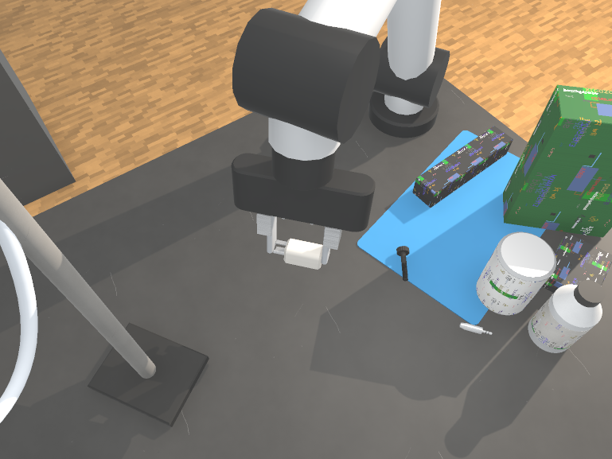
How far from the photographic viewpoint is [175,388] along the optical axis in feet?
2.114

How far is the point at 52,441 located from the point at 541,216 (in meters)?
0.751

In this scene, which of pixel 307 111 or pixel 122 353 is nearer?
pixel 307 111

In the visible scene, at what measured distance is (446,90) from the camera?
97.3cm

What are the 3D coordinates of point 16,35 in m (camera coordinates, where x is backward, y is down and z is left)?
(-2.152, -0.844, 1.259)

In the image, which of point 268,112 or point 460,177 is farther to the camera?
point 460,177

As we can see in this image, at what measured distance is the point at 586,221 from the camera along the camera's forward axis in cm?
75.0

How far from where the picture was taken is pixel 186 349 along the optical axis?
673mm

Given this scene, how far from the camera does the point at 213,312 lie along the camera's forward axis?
719 millimetres

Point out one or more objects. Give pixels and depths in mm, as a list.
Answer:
- box [578,263]: 719 mm
- bottle [567,316]: 605 mm
- can [515,273]: 620 mm
- plug [473,328]: 687 mm

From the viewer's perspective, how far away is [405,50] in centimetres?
74.3

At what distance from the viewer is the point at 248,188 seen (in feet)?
1.806

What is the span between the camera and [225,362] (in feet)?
2.224

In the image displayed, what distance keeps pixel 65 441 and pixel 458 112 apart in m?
0.827

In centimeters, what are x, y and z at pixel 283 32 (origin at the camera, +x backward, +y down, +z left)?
(-42.2, -16.8, 1.9)

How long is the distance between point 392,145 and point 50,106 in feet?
5.065

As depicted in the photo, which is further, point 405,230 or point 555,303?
point 405,230

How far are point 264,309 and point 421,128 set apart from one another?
432mm
